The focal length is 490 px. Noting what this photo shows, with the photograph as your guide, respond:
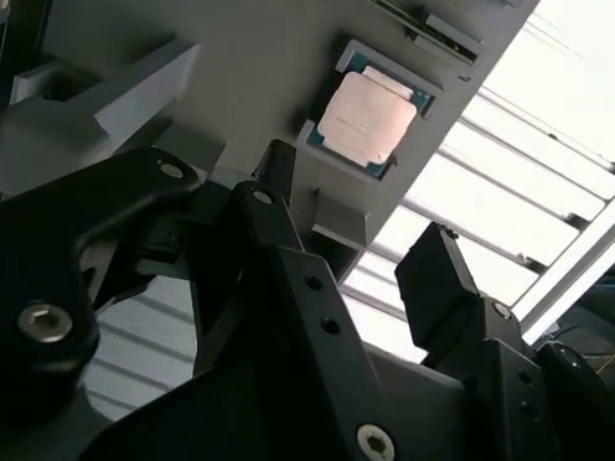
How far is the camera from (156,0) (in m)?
0.249

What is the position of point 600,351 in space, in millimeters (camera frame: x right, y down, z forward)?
(865, 357, 1407)

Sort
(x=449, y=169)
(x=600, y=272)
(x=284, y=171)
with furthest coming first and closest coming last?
(x=600, y=272), (x=449, y=169), (x=284, y=171)

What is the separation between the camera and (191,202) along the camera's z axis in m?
0.107

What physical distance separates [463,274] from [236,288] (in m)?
0.064

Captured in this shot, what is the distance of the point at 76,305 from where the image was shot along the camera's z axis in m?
0.067

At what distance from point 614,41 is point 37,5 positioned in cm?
29.8

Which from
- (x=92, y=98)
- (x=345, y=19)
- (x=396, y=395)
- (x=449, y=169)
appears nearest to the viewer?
(x=396, y=395)

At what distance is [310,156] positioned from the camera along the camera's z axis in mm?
286

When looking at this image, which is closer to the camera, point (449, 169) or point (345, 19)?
point (345, 19)

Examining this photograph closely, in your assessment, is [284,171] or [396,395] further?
[284,171]

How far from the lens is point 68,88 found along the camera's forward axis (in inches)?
10.42

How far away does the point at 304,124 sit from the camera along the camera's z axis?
0.265m

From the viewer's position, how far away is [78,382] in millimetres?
63

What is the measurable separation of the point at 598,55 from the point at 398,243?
15.5 centimetres

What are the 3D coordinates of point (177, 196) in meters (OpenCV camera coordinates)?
(-0.026, -0.007, 0.101)

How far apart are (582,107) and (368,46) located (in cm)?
12.7

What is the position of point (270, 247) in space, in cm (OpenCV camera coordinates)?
(-0.7, 0.3, 9.2)

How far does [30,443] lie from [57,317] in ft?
0.049

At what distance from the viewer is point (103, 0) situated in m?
0.250

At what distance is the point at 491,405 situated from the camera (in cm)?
8.1

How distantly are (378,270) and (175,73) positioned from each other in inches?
7.05

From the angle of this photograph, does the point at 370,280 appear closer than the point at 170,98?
No
